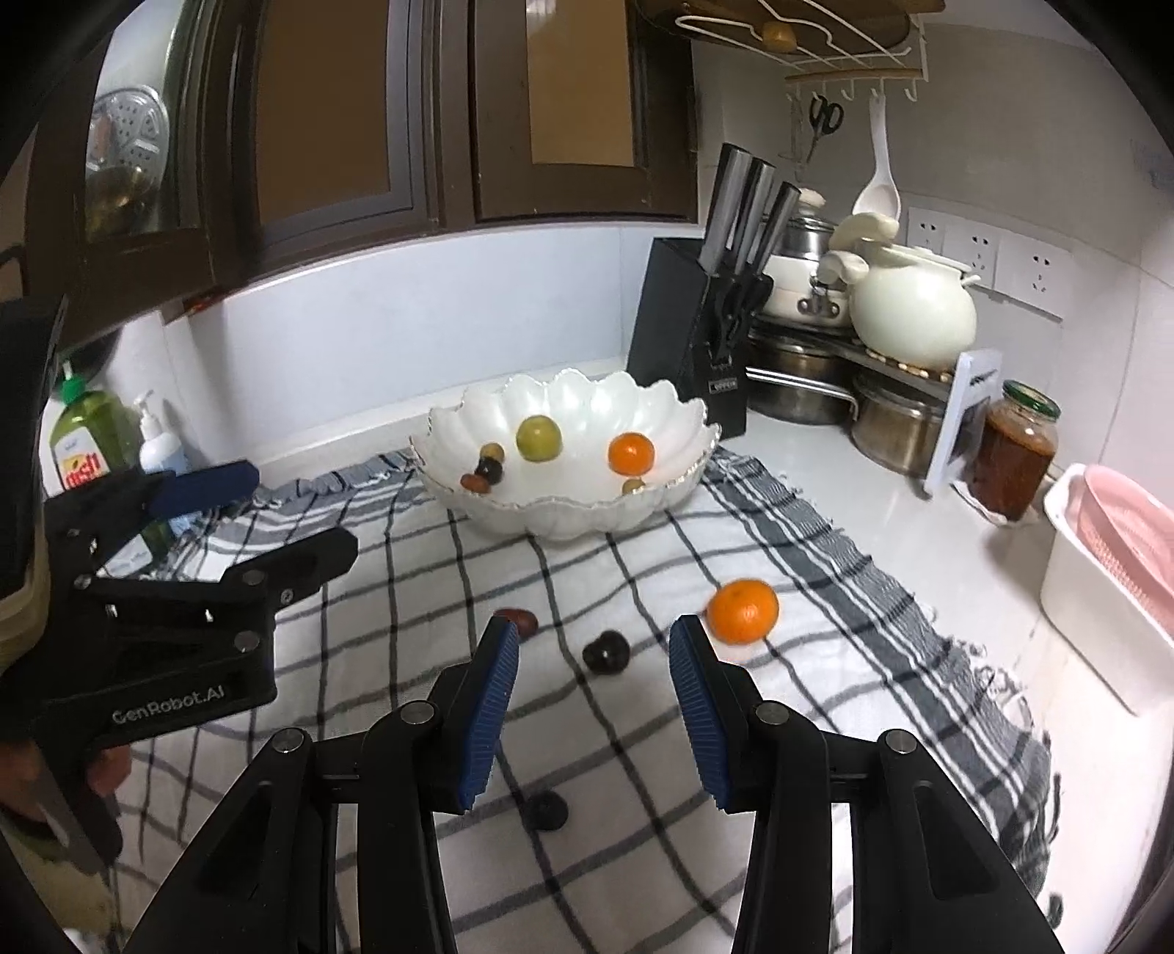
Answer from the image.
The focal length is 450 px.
the dark round fruit at (609, 654) or the round brownish-green fruit at (540, 439) in front	the dark round fruit
the round brownish-green fruit at (540, 439) grasp width	4.8 cm
line length the round brownish-green fruit at (540, 439) to the dark round fruit at (609, 654)	25.9 cm
